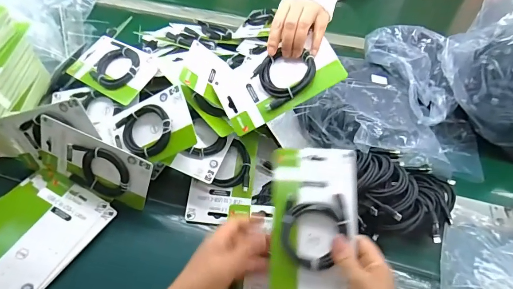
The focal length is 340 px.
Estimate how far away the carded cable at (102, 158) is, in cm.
52.0
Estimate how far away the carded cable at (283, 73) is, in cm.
49.6
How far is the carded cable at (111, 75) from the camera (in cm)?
59.0
